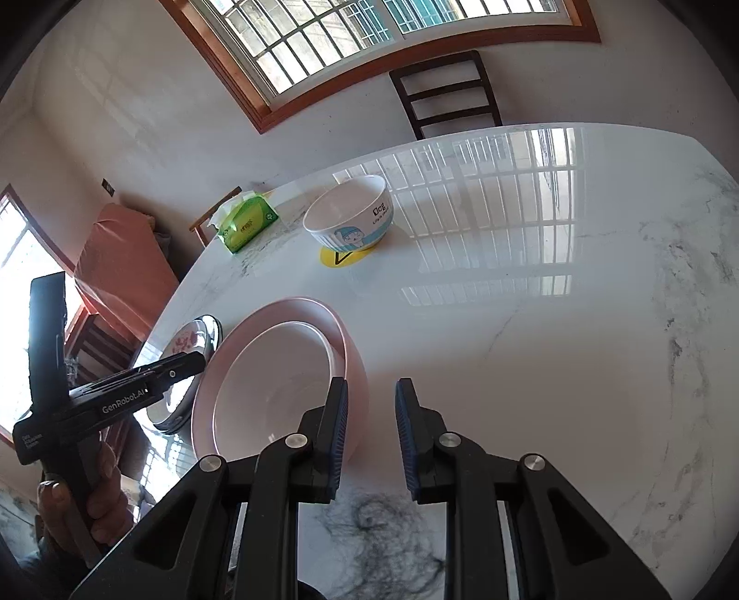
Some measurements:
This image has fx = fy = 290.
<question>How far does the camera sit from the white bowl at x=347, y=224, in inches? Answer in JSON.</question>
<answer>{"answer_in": 11.1}</answer>
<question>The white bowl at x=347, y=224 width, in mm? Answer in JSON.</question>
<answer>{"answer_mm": 95}</answer>
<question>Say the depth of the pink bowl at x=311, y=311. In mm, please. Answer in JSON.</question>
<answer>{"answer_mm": 188}</answer>
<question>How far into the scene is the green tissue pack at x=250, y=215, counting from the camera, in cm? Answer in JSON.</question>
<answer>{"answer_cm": 52.2}</answer>
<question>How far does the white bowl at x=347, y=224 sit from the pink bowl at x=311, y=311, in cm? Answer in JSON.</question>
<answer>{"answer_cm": 13.2}</answer>
